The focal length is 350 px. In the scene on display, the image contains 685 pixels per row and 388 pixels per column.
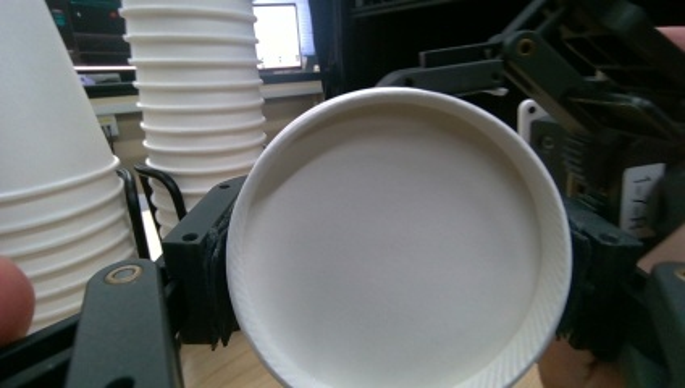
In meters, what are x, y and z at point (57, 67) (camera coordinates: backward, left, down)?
(-0.180, 0.147, -0.066)

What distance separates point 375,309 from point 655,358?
0.178 ft

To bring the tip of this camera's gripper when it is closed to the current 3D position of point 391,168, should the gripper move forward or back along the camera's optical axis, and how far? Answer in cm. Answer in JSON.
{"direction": "back", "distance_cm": 3.1}

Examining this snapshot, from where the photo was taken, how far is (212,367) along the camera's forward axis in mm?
240

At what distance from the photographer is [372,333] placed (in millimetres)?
83

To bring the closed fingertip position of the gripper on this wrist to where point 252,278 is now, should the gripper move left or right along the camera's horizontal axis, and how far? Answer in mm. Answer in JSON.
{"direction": "left", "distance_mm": 31}

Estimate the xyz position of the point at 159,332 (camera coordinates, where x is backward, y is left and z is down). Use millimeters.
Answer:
(-55, 29, 22)

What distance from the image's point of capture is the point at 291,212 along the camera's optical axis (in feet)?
0.273

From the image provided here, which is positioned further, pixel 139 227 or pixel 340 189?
pixel 139 227

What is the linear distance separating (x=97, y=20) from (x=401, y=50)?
52.76 inches

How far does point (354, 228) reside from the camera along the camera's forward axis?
0.272 ft

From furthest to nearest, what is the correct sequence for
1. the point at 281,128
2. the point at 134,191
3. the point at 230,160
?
1. the point at 281,128
2. the point at 230,160
3. the point at 134,191

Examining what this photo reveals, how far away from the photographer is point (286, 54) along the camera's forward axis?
2.082 meters

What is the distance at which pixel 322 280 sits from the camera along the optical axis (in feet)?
0.274

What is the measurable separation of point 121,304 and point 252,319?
2.7 centimetres

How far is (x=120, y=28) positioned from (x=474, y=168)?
6.568ft

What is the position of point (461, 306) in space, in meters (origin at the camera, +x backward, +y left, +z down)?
(-0.082, -0.028, 0.026)

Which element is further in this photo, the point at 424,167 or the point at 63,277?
the point at 63,277

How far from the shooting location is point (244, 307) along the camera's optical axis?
0.258ft

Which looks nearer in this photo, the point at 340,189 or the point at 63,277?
the point at 340,189

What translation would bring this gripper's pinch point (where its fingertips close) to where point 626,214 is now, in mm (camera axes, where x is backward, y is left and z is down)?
(-2, -84, -1)

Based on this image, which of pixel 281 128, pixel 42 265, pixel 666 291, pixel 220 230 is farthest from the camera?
pixel 281 128

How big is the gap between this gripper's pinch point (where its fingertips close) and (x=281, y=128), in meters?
1.830

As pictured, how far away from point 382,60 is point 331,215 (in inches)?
55.54

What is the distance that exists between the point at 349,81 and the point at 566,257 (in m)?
1.541

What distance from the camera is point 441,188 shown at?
8.2 centimetres

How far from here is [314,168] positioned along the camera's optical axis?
83 millimetres
